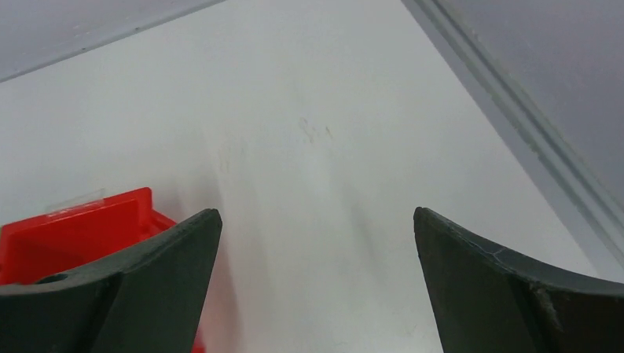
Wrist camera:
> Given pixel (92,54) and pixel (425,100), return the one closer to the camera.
pixel (425,100)
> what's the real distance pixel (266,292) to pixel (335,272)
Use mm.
63 mm
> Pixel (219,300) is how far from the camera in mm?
297 mm
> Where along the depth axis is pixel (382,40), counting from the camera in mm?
395 mm
